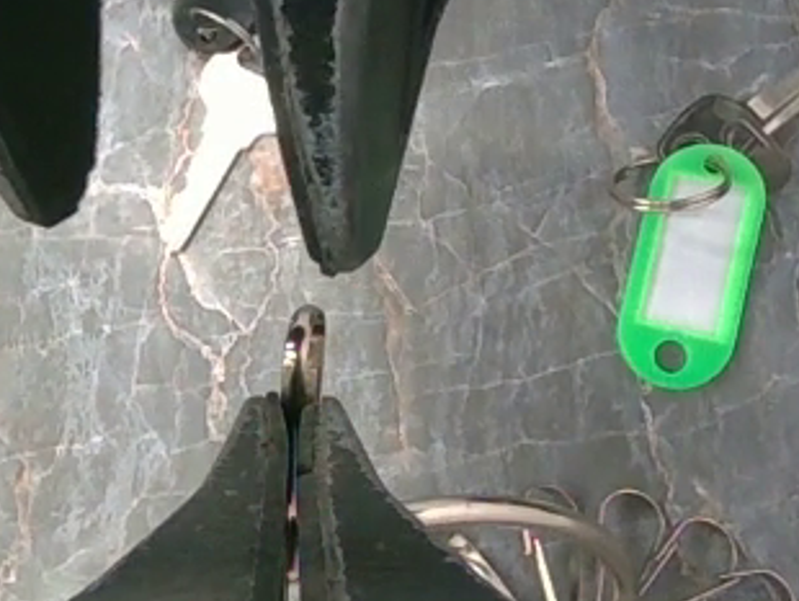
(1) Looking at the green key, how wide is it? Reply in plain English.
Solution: Around 22 millimeters, I'd say.
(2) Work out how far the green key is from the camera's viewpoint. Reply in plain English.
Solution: Roughly 214 millimeters.
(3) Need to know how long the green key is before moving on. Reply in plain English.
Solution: Looks like 48 millimeters.
